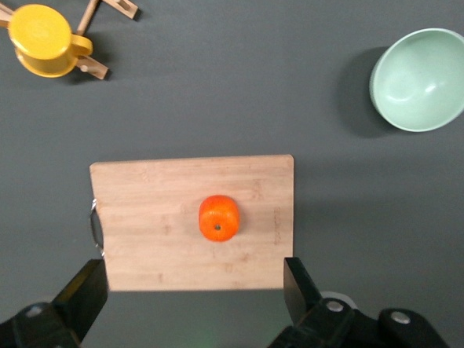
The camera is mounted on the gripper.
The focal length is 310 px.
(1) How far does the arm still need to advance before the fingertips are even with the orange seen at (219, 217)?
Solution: 279mm
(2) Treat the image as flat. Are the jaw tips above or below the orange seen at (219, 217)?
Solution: below
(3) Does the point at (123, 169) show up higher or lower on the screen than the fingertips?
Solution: higher
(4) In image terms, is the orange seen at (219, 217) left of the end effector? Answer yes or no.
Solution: no
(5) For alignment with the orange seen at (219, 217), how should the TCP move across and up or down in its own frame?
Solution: 16mm to the right, then 43mm down
